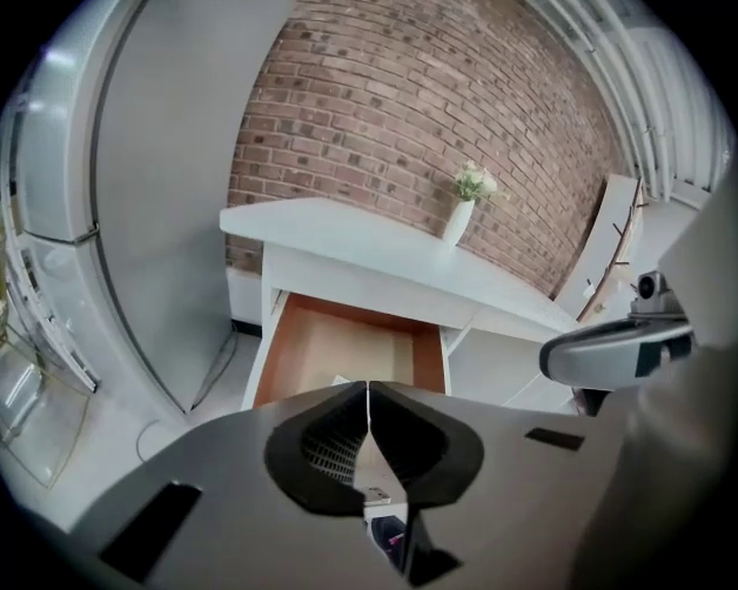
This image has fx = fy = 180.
From the lens, the surface at (442, 153) is about 22.7 inches away.
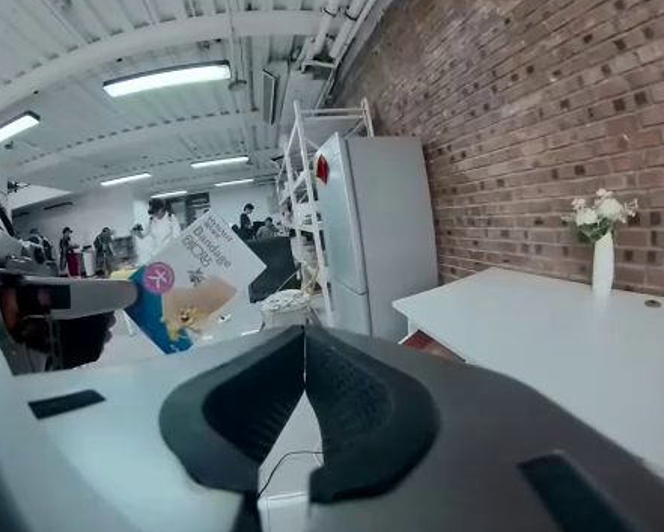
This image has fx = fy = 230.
From the lens, the surface at (202, 264) is about 7.9 inches away.
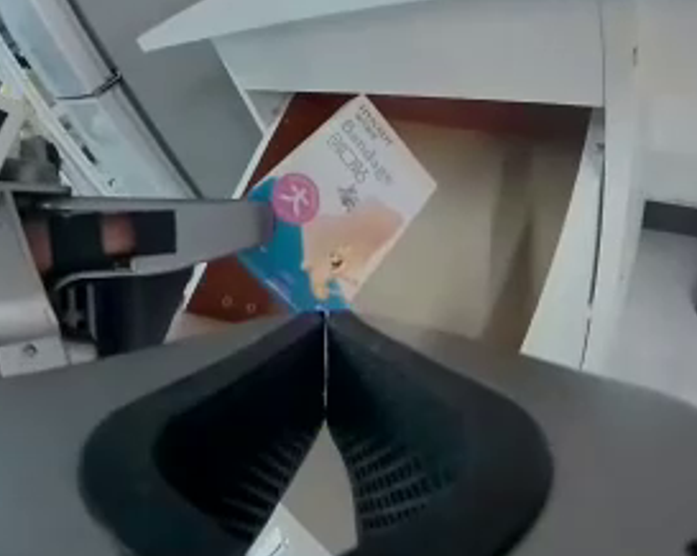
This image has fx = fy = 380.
From the lens, the surface at (241, 195) is about 14.4 inches away.
